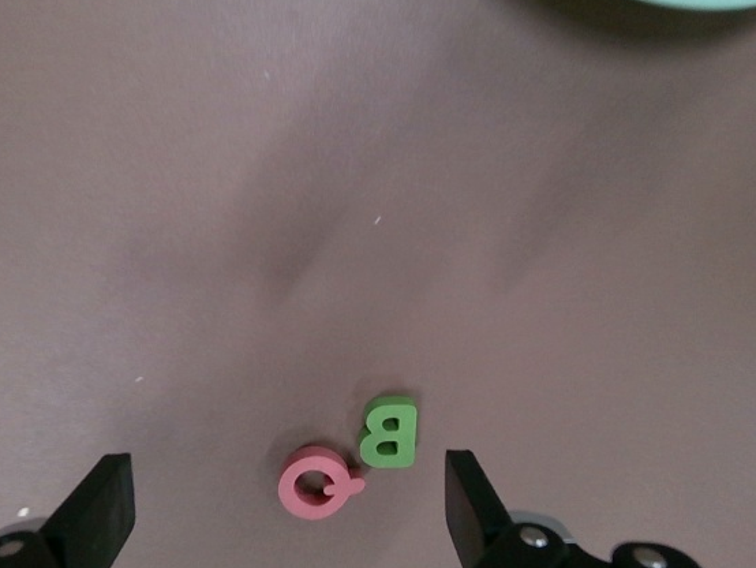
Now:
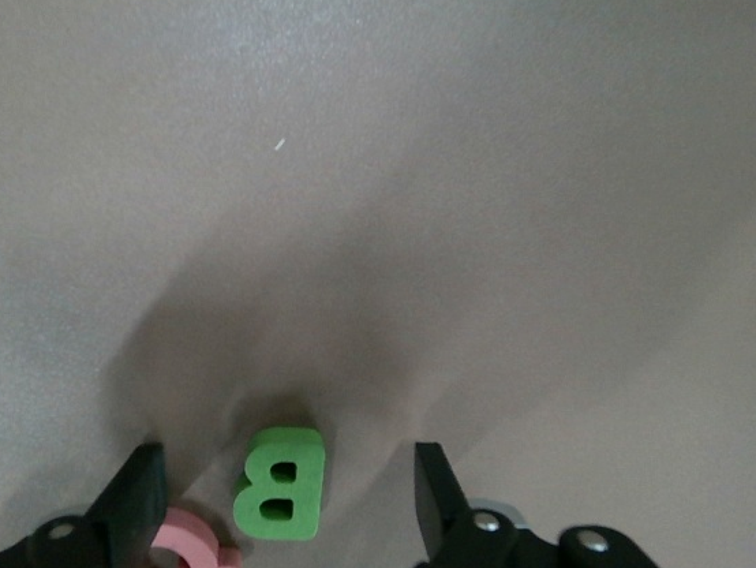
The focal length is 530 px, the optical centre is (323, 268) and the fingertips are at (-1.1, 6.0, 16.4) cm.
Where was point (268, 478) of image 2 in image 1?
[381, 428]
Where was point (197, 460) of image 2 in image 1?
[330, 415]
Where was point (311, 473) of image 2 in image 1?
[408, 424]
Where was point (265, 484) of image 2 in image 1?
[379, 432]
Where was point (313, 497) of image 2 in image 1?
[410, 440]
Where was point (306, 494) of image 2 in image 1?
[405, 438]
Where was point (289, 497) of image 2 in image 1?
[395, 440]
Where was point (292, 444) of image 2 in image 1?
[396, 406]
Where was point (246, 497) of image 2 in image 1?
[367, 441]
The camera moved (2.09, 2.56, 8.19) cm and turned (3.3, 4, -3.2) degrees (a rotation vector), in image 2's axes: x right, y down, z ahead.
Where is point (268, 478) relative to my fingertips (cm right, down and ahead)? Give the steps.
Match in image 1: (381, 428)
Lens distortion: small
Corrected for the turn = (381, 428) rotated by (-3.3, -4, 3.2) degrees = (335, 463)
Shift in x = 335 - 268 = 67 px
Pixels from centre = 335 - 323 = 12 px
Depth = (focal length * move right - pixels from centre * move ahead) / shift = (530 * 2.09 - 12 * 8.19) / 67 = (1107.7 - 98.28) / 67 = 1009.42 / 67 = 15.1 cm
Right of the camera = (x - centre x) * depth / focal length = (268 - 323) * 15.1 / 530 = -1.6 cm
Down from the camera = (y - centre y) * depth / focal length = (478 - 268) * 15.1 / 530 = 6.0 cm
Offset = (right, down, depth) - fingertips = (-1.6, 6.0, 15.1) - (-1.1, 6.0, 16.4) = (-0.5, 0.0, -1.3) cm
Would closing now pinch that exact spot? yes
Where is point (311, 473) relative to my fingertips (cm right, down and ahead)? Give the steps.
Match in image 1: (408, 424)
Lens distortion: small
Corrected for the turn = (408, 424) rotated by (-3.3, -4, 3.2) degrees = (362, 460)
Shift in x = 362 - 311 = 51 px
Pixels from centre = 362 - 323 = 39 px
Depth = (focal length * move right - pixels from centre * move ahead) / shift = (530 * 2.09 - 39 * 8.19) / 51 = (1107.7 - 319.41) / 51 = 788.29 / 51 = 15.5 cm
Right of the camera = (x - centre x) * depth / focal length = (311 - 323) * 15.5 / 530 = -0.4 cm
Down from the camera = (y - centre y) * depth / focal length = (473 - 268) * 15.5 / 530 = 6.0 cm
Offset = (right, down, depth) - fingertips = (-0.4, 6.0, 15.5) - (-1.1, 6.0, 16.4) = (0.7, 0.0, -0.9) cm
Would closing now pinch that exact spot? yes
